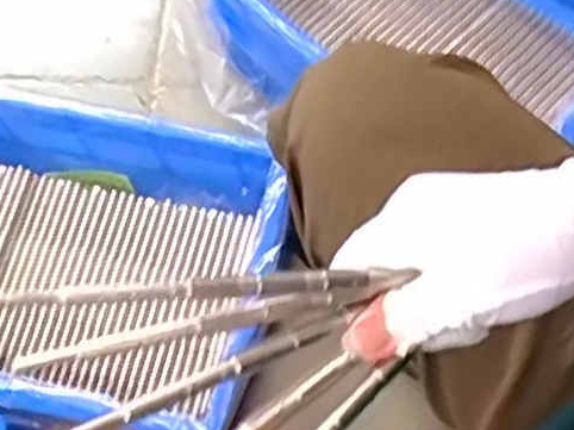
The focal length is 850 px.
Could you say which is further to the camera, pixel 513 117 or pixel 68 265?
pixel 68 265

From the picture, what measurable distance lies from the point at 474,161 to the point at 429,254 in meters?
0.13

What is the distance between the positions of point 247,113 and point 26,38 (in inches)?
12.72

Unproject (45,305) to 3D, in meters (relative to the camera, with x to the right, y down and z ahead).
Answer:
(-0.244, 0.091, 0.874)

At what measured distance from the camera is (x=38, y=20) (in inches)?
41.23

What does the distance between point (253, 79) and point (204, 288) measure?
638 mm

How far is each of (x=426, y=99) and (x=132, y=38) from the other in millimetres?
663

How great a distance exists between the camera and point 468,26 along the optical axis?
870 millimetres

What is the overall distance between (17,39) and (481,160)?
29.47 inches

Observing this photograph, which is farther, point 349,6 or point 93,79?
point 93,79

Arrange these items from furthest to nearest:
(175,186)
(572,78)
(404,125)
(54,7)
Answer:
(54,7), (175,186), (572,78), (404,125)

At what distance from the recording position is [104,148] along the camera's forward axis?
939mm

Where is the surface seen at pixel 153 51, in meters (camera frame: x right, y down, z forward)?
(-0.165, -0.201, 1.038)

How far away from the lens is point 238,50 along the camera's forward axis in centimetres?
93.0

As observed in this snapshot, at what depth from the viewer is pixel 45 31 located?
1046 millimetres

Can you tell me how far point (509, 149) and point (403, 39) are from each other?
43.9 cm

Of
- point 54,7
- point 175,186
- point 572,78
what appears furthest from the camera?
point 54,7

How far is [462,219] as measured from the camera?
35.2cm

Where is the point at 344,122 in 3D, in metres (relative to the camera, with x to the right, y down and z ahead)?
(0.032, -0.052, 0.473)

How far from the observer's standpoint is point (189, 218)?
896 millimetres

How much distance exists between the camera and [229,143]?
0.88 m

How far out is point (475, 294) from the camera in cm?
33.6

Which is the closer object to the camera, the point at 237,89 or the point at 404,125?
the point at 404,125
